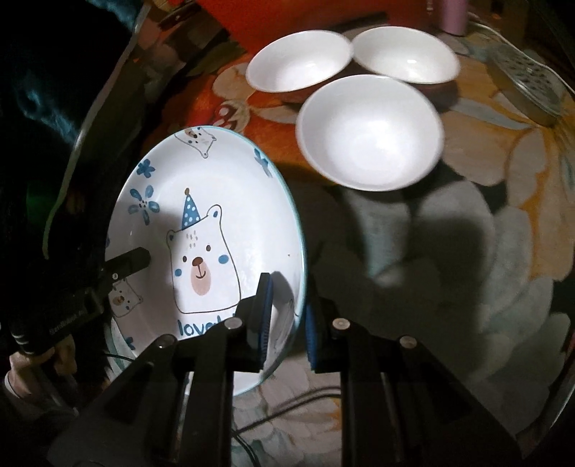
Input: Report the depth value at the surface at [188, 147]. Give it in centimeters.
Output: 15.1 centimeters from the camera.
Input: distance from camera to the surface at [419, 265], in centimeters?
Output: Estimated at 15.2 centimeters.
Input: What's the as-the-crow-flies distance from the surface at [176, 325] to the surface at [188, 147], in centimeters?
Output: roughly 14.6 centimeters
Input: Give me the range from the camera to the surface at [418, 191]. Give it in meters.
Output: Somewhere near 0.163 meters.
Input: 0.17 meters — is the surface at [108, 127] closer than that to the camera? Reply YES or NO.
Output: NO
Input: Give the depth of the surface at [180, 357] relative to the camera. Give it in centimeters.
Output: Roughly 6.3 centimeters from the viewpoint.
